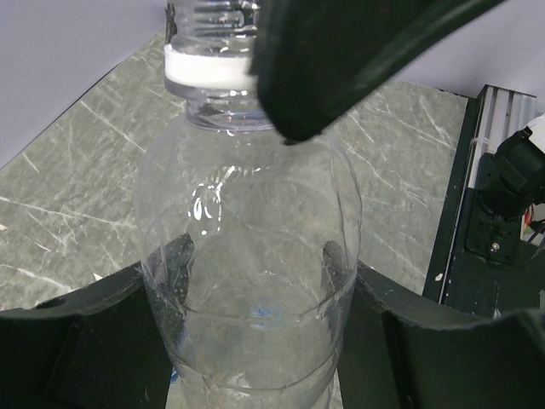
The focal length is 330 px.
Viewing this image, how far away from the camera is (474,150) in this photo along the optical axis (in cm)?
58.1

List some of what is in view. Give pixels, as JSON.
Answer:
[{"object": "white ring", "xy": [205, 72]}, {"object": "clear bottle", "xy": [248, 214]}]

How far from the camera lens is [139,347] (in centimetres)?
9.2

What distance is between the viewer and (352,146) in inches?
23.22

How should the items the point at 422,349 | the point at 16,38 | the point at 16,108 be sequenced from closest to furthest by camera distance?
1. the point at 422,349
2. the point at 16,38
3. the point at 16,108

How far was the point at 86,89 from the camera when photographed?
682mm

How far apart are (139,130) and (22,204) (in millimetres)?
226

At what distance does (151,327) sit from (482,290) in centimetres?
48.0

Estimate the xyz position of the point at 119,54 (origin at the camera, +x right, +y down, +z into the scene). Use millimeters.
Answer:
(-332, -332, 723)

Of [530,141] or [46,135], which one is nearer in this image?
[530,141]

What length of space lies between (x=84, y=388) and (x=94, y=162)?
1.937 feet

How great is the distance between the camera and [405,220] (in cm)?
51.1

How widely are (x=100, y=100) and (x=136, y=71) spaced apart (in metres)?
0.106

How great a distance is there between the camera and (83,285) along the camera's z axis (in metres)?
0.464

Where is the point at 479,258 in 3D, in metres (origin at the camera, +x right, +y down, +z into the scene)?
(0.297, 0.074, 0.472)

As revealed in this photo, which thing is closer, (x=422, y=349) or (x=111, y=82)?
(x=422, y=349)

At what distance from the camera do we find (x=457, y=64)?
25.69 inches

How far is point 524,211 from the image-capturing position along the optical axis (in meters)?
0.492
